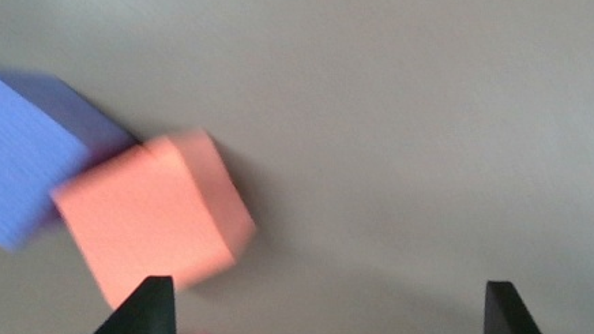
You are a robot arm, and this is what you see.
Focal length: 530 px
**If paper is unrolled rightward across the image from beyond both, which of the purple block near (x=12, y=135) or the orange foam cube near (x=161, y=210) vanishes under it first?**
the purple block

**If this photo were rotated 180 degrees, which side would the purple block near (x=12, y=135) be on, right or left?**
right

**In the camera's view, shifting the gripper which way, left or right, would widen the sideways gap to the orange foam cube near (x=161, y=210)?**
right

